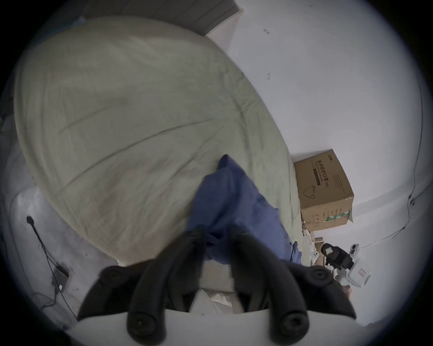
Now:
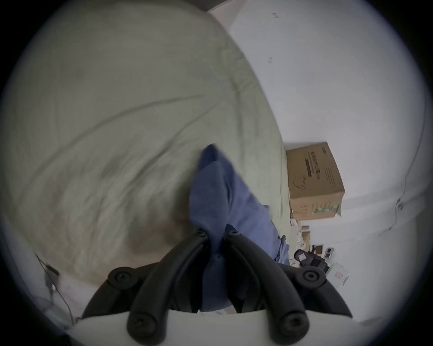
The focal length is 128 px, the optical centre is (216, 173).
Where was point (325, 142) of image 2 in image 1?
[331, 150]
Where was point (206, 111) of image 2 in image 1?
[218, 130]
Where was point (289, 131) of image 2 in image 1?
[294, 143]
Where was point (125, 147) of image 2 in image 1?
[160, 155]
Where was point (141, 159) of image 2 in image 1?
[172, 165]
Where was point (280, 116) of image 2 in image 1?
[284, 129]
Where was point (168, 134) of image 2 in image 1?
[191, 147]
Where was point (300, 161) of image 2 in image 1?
[308, 171]
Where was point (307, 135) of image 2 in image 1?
[312, 145]
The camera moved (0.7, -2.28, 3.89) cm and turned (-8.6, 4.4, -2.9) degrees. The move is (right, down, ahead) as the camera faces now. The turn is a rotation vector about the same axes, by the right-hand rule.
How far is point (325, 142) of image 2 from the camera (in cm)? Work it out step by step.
Same point in image 1: (331, 150)
Lens distortion: too large to triangulate
Depth by eye ≈ 100.3 cm
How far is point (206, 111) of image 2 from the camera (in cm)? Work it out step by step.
Same point in image 1: (218, 130)
Lens distortion: too large to triangulate
Depth by eye ≈ 20.5 cm
